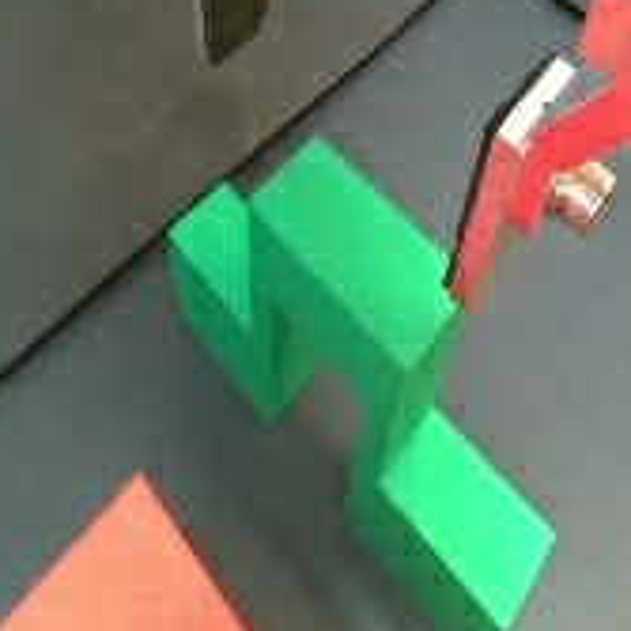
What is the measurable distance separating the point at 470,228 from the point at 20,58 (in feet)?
0.664

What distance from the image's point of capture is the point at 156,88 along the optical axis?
10.79 inches

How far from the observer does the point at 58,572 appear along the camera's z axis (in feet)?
0.558

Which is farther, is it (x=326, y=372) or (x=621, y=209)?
(x=621, y=209)

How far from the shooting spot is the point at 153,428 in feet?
0.821

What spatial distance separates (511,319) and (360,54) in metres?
0.148

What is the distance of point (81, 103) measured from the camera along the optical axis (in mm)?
255

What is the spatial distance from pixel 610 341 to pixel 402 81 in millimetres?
160

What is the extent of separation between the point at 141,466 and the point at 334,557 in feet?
0.269

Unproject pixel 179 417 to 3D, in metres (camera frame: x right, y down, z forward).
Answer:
(-0.058, 0.032, 0.253)

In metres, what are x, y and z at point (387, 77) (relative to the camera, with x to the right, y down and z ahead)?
(0.043, -0.108, 0.351)

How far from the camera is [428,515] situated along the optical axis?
196 millimetres

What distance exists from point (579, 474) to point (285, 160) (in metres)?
0.182

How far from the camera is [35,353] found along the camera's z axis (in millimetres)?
261

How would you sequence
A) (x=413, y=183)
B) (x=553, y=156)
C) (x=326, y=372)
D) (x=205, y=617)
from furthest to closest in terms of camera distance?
(x=413, y=183)
(x=326, y=372)
(x=205, y=617)
(x=553, y=156)

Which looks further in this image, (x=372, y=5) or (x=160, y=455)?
(x=372, y=5)

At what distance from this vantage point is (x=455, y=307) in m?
0.163

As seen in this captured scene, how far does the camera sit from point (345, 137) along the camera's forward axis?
1.077ft

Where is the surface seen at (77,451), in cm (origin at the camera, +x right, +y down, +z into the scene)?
(-9.8, 4.2, 24.4)

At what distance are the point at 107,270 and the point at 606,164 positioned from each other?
271mm

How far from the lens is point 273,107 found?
0.312 meters

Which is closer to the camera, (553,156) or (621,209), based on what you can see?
(553,156)

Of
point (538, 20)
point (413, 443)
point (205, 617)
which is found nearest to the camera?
point (205, 617)
